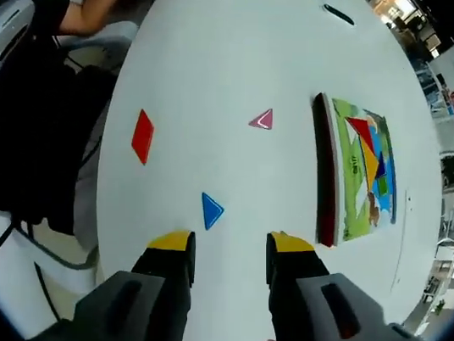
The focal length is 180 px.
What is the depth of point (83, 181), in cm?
21.1
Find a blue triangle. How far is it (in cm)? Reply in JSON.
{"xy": [212, 209], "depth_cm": 18.0}
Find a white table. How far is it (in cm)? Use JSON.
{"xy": [236, 56], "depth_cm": 23.2}
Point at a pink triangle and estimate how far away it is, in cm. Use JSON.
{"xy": [262, 120], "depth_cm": 21.5}
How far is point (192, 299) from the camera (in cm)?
15.0
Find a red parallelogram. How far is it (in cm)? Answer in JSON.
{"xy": [142, 136], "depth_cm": 18.3}
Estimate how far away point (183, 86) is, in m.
0.206
